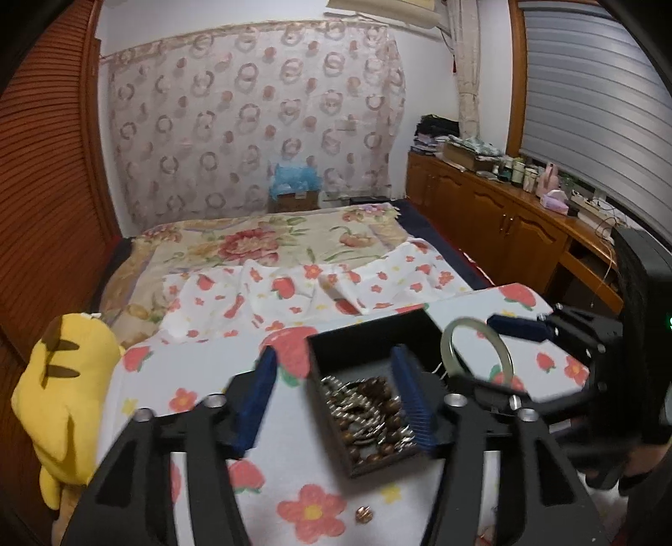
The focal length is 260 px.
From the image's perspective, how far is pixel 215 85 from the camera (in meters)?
1.259

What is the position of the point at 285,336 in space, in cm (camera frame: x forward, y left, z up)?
(30.6, 6.1, -6.2)

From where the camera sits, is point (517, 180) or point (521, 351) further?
point (517, 180)

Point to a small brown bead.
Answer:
(364, 515)

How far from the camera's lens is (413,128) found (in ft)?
6.108

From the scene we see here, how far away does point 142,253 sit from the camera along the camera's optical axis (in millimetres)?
878

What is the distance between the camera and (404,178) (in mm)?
2135

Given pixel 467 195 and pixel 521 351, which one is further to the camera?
pixel 467 195

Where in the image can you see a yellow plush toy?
(68,400)

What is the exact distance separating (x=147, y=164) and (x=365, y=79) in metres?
1.781

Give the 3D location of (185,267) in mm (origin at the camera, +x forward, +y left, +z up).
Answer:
(884, 587, 71)

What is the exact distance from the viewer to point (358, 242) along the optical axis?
1.086 metres

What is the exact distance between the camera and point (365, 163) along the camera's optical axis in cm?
191.9

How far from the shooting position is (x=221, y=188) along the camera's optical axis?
174.9 cm

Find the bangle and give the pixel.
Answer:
[452,337]

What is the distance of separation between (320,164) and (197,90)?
1.150 metres

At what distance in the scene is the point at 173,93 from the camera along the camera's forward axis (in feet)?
3.841

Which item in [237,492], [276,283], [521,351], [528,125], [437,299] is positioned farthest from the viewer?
[528,125]

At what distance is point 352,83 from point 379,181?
0.864m

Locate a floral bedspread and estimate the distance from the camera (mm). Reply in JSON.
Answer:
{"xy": [261, 244], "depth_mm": 1054}

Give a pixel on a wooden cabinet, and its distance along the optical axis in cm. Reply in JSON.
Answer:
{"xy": [505, 219], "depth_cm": 122.1}

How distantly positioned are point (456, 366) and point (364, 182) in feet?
6.808
